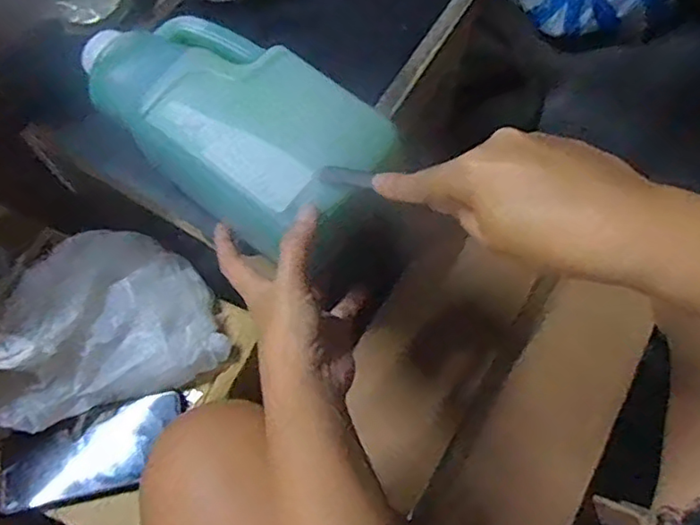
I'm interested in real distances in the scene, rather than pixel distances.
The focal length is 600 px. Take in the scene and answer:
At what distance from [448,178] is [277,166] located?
13.0 centimetres

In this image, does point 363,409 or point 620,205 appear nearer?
point 620,205

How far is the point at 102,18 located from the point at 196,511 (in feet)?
1.522

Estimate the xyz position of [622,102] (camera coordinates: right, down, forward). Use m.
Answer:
(0.568, -0.334, 1.229)

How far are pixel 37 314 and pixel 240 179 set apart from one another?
25.2 centimetres

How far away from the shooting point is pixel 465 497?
1.931 feet

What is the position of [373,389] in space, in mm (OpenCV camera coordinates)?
(23, 125, 606)

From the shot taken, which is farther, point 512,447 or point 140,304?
point 512,447

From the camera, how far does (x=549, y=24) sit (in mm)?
1085

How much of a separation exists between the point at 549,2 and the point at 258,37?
0.699 m

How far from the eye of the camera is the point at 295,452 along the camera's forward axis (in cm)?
34.1

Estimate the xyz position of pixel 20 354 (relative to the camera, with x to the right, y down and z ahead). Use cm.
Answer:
(-27.8, 7.7, 51.7)

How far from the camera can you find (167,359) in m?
0.566

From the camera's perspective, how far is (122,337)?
1.806 ft

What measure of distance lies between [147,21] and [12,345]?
12.85 inches

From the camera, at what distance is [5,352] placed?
1.689ft

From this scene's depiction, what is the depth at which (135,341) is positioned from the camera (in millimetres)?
555

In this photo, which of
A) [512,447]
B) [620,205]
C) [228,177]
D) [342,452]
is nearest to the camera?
[620,205]

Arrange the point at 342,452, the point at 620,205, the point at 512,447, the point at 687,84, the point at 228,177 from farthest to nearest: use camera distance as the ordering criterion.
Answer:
1. the point at 687,84
2. the point at 512,447
3. the point at 228,177
4. the point at 342,452
5. the point at 620,205

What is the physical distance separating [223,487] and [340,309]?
0.148 m

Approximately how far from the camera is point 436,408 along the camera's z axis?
24.39 inches

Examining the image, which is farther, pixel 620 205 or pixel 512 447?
pixel 512 447

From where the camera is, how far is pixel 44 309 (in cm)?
52.8
